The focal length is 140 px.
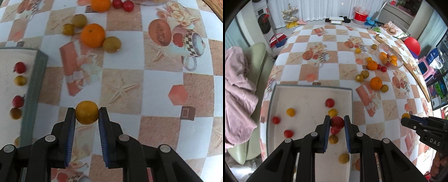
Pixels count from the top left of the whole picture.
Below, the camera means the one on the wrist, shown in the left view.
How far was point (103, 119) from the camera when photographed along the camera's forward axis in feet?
0.334

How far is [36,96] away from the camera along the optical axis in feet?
0.693

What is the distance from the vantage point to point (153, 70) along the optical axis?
0.653ft

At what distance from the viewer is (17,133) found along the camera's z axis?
21.0cm

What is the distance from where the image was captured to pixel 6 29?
0.256m

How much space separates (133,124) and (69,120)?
0.119 metres

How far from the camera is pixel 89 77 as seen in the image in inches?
8.29

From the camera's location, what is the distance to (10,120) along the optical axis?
215 mm

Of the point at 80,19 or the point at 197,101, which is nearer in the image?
the point at 197,101

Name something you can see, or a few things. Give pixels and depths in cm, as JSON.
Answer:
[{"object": "tray", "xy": [36, 68], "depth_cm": 19.7}, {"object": "yellow round fruit", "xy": [86, 112], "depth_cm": 11.3}]

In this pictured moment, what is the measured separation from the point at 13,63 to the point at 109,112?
0.726 ft

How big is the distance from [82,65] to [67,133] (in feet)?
0.499

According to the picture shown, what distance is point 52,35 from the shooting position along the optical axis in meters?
0.232

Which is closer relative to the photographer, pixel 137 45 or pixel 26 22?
pixel 137 45

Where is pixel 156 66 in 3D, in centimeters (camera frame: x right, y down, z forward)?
(6.8, -3.5, 19.9)

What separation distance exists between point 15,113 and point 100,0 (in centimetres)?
25.0

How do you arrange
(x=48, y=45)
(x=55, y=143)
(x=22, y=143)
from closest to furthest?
(x=55, y=143) < (x=22, y=143) < (x=48, y=45)

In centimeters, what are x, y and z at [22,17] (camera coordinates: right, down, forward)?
(-21.6, -18.2, 25.4)
